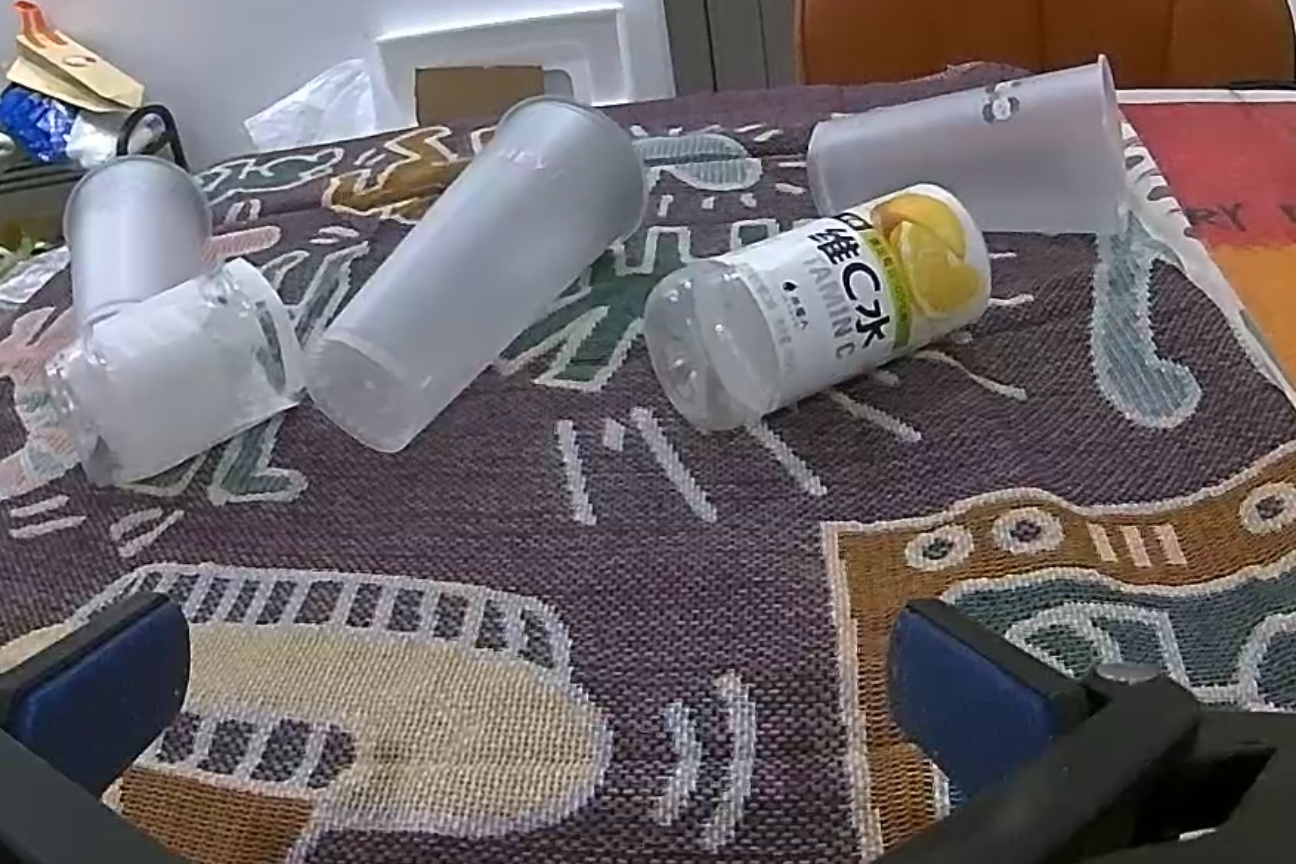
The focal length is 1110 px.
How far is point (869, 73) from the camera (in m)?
0.890
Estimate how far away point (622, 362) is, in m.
0.464
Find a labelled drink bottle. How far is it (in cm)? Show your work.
Pixel: (757, 328)
Edge pixels: (786, 231), (852, 377)
Apparent size = sqrt((852 - 786)**2 + (377 - 231)**2) = 160 px
Real size ~ 5.9 cm
Distance = focal length * real size / apparent size = 1110 * 5.9 / 160 = 40.9 cm
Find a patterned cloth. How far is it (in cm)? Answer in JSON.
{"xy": [568, 647], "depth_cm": 32.8}
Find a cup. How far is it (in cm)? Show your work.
Pixel: (551, 188)
Edge pixels: (417, 224), (532, 321)
Apparent size = sqrt((532 - 417)**2 + (321 - 224)**2) = 150 px
Real size ~ 6.4 cm
Distance = focal length * real size / apparent size = 1110 * 6.4 / 150 = 47.4 cm
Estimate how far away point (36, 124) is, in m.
1.944
